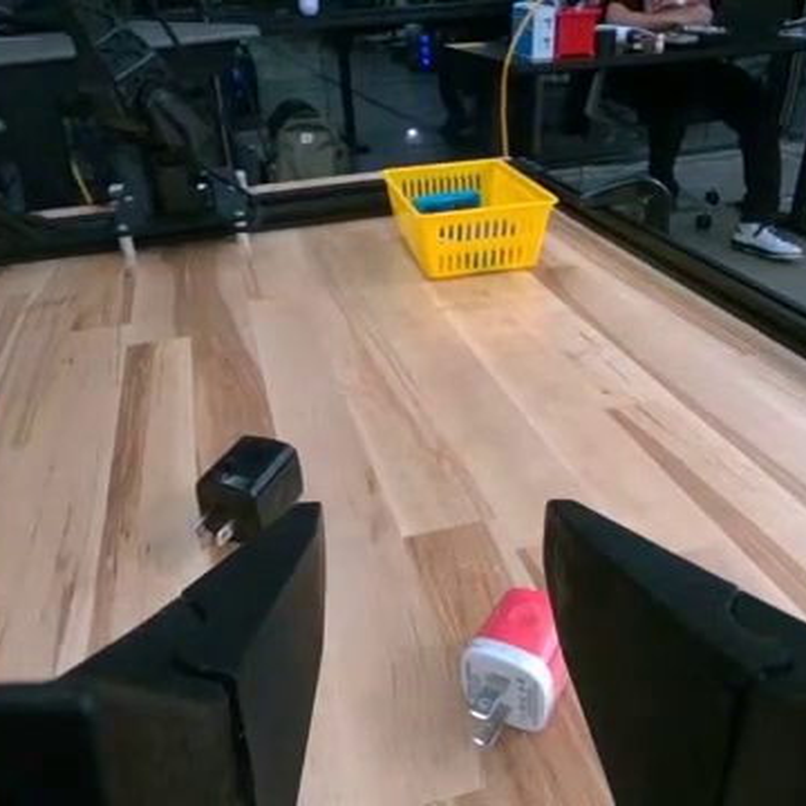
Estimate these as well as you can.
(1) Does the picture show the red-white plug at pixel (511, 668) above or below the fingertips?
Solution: below
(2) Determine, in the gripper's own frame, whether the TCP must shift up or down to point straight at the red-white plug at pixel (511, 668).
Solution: down
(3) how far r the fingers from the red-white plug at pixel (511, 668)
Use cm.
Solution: about 13.1 cm
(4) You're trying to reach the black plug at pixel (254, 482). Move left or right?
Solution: left
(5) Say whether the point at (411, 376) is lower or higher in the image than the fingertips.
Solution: higher
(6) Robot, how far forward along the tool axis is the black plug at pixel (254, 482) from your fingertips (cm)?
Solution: about 18.5 cm
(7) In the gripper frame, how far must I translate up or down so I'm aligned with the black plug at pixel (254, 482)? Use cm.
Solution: down 8.5 cm
